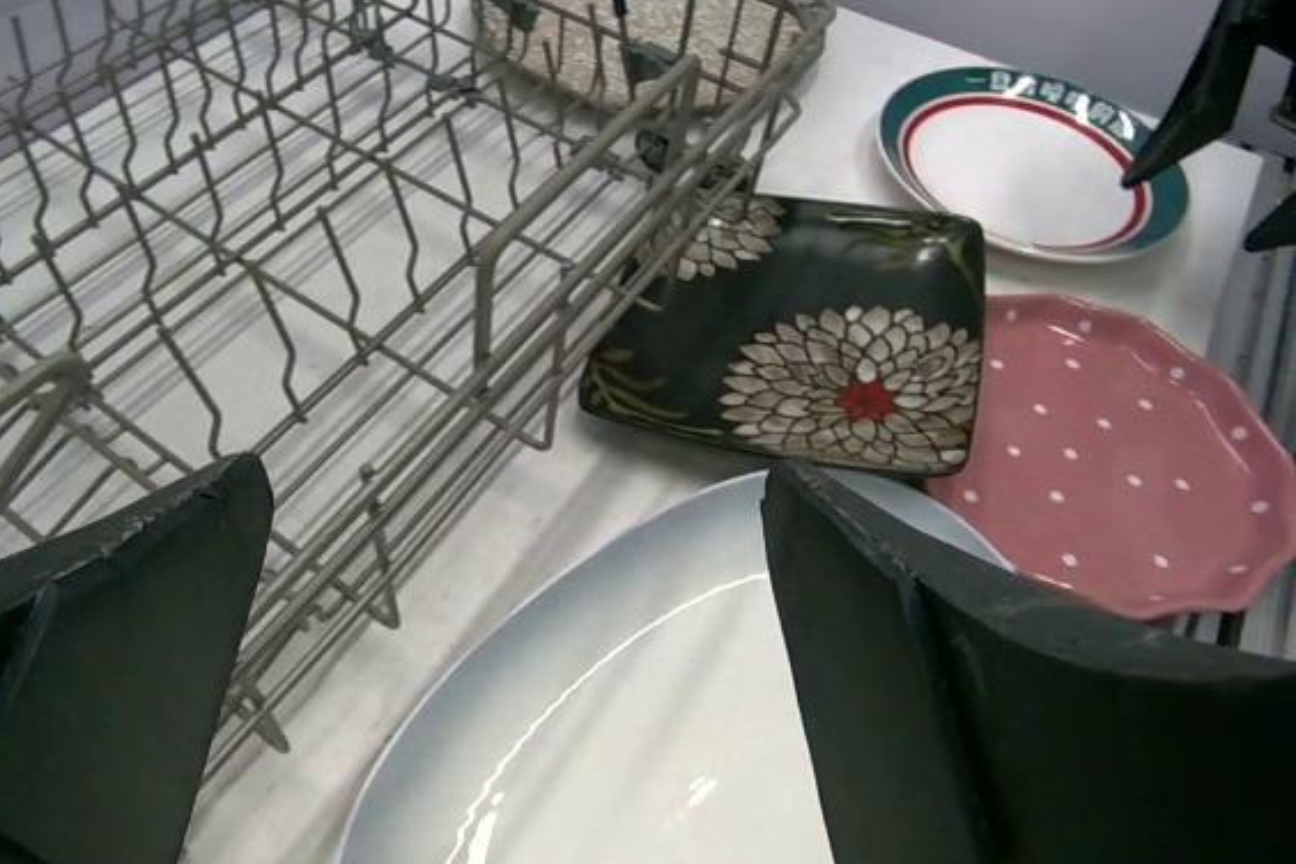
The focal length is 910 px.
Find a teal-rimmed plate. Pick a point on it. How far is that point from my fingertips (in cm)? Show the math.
Where the fingertips would meet: pixel (510, 477), depth: about 14.9 cm
Teal-rimmed plate: pixel (1016, 150), depth: about 62.9 cm
Ahead = object depth - fingertip depth = 62.9 - 14.9 = 48.0 cm
Right of the fingertips: about 33.8 cm
Down from the fingertips: about -17.5 cm
Straight-line distance = sqrt(ahead^2 + right^2 + down^2) = sqrt(48.0^2 + 33.8^2 + (-17.5)^2) = 61.3 cm
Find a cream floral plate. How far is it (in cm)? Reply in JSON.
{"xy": [814, 334], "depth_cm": 49.4}
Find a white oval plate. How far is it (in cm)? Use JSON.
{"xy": [610, 764], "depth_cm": 36.4}
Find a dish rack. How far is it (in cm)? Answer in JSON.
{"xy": [189, 189], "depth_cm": 56.0}
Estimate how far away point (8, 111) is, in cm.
57.9
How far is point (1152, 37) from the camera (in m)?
0.680
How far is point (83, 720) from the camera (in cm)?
9.2
